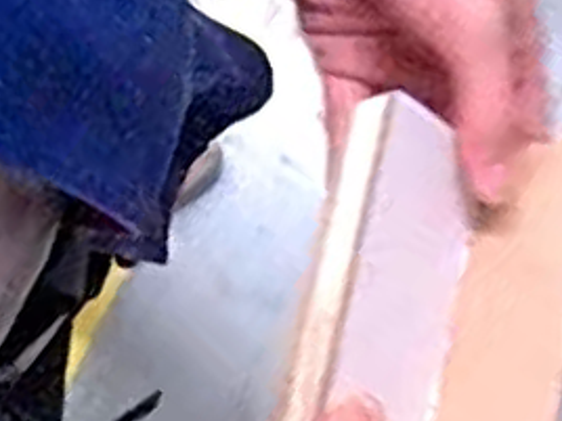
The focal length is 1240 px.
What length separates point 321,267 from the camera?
14.81 inches

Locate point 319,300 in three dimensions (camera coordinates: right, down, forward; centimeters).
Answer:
(1.2, 2.7, 37.5)

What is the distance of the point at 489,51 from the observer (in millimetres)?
410

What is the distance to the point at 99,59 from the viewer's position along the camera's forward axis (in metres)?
0.333

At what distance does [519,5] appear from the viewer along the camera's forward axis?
41.2 centimetres

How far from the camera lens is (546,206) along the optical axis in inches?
17.59

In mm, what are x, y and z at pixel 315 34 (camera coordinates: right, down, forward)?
(13, -64, 445)

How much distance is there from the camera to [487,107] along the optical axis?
41.6 cm

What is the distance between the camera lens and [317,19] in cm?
44.1

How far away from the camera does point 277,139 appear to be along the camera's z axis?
1371 millimetres

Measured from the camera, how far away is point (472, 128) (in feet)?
1.363
